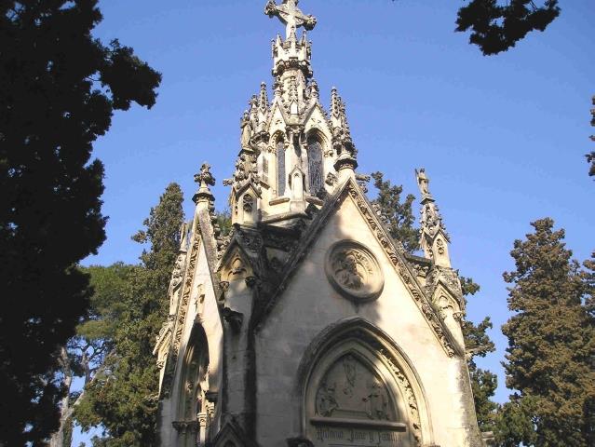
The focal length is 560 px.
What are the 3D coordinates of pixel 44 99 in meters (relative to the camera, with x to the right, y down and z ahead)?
(-4.26, -2.09, 9.35)

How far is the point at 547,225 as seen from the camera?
32.1 meters

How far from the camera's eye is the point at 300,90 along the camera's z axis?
69.7 ft

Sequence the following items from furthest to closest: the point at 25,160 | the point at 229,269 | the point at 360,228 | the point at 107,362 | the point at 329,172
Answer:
the point at 107,362 → the point at 329,172 → the point at 360,228 → the point at 229,269 → the point at 25,160

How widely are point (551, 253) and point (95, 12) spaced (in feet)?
90.6

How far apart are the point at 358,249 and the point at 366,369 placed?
2.97m

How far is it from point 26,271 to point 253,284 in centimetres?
435

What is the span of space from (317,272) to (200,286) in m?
3.28

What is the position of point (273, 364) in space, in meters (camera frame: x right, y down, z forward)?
(-0.49, 2.88, 11.34)

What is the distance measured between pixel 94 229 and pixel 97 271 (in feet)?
114

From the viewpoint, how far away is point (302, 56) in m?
22.0

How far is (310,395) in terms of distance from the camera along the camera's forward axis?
11828 mm

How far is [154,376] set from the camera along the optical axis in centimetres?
2130

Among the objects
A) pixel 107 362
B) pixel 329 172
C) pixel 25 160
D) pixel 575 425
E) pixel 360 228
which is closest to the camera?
pixel 25 160

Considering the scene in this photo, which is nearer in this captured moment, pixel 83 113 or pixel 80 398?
pixel 83 113

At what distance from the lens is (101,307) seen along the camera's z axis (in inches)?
1649

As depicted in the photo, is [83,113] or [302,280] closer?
[83,113]

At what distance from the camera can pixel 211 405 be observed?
41.9ft

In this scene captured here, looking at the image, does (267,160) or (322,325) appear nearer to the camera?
(322,325)

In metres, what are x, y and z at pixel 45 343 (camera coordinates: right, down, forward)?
(-4.06, 1.93, 8.95)

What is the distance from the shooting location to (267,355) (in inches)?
447

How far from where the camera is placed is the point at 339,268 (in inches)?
534

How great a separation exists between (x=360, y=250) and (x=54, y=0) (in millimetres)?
8652
